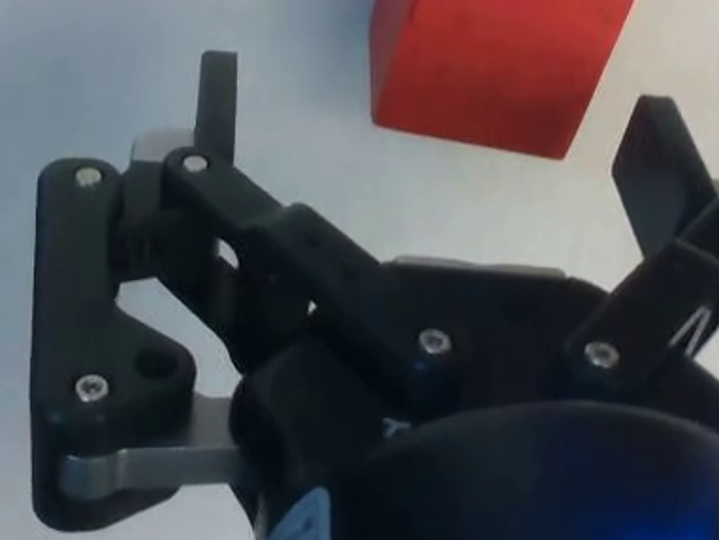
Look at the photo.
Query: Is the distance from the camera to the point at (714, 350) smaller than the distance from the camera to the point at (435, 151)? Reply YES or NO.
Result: NO
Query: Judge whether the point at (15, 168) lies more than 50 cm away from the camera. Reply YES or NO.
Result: NO
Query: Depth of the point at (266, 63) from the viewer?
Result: 32.6 cm
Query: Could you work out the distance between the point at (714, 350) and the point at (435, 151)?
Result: 13.2 cm
